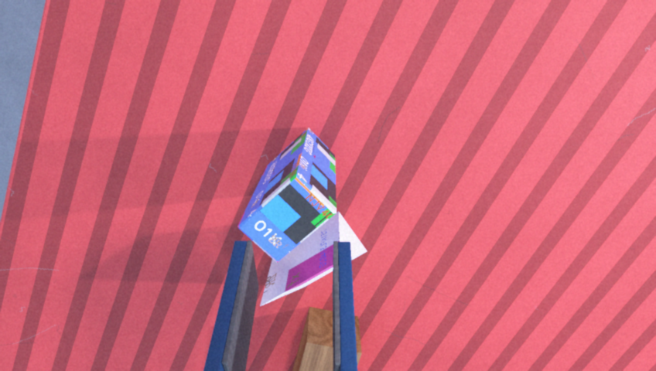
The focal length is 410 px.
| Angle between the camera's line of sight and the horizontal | 70 degrees |
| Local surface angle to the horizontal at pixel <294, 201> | 0 degrees |
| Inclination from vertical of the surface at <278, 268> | 0 degrees |
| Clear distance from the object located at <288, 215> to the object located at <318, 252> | 2.4 centimetres |
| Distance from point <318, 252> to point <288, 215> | 5.9 centimetres |
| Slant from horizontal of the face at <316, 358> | 0 degrees |
